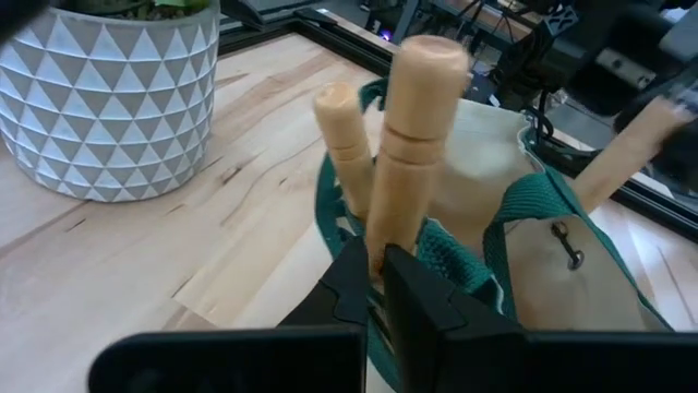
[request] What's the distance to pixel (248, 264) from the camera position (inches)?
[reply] 9.7 inches
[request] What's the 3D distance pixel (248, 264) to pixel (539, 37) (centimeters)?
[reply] 45.8 centimeters
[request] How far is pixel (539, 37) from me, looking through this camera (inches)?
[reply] 17.9 inches
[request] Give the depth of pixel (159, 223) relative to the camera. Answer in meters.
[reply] 0.245 meters
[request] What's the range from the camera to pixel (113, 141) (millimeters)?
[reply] 208 millimeters
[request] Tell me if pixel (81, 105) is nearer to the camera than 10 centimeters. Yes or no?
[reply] no
